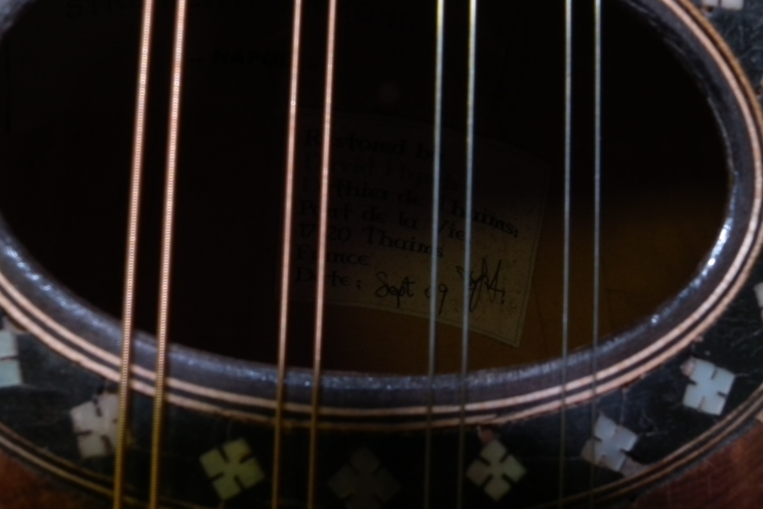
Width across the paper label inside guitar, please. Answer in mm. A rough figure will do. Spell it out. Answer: twenty-six millimetres
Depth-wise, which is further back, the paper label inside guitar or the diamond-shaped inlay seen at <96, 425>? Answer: the paper label inside guitar
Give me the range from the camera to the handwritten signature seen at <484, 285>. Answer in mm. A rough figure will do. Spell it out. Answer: one hundred fifty-seven millimetres
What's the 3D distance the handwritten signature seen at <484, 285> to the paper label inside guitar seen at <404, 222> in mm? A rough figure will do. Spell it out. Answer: eleven millimetres
